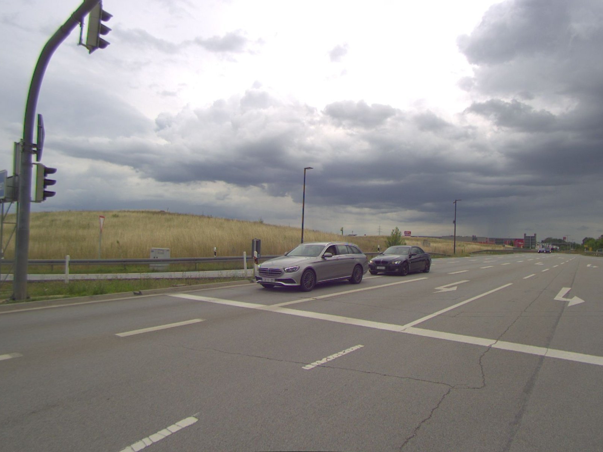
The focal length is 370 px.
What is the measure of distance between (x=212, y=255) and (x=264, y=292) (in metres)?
13.5

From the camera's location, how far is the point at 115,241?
28068mm

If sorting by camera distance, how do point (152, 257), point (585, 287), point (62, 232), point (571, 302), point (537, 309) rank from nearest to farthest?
point (537, 309) < point (571, 302) < point (585, 287) < point (152, 257) < point (62, 232)

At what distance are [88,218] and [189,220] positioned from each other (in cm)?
1287

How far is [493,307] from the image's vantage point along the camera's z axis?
27.6 feet

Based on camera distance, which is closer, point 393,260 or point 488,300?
point 488,300

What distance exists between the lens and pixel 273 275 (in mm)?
11111

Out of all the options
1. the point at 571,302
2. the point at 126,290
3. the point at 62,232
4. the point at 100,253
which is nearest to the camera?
the point at 571,302

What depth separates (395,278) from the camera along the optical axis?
14.0 meters

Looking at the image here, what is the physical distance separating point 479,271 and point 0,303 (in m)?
18.1

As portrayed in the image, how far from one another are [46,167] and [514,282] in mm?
15162

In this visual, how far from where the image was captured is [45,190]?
31.3 feet

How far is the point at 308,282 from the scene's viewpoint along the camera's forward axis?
11.6 meters

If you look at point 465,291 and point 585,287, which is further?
point 585,287

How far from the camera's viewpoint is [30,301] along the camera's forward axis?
856 centimetres

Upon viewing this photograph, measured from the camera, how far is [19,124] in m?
9.19

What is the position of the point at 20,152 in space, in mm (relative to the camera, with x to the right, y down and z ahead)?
(-8080, -2031, 10658)

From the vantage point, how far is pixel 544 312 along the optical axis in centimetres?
788

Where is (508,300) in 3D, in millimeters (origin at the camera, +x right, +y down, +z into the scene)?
(5145, 1784, 9197)

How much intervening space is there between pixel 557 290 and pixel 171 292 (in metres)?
11.4

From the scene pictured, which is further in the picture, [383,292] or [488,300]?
[383,292]

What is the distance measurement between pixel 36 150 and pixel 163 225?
30580mm

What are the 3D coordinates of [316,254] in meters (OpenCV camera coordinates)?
(0.48, 0.88, 12.02)
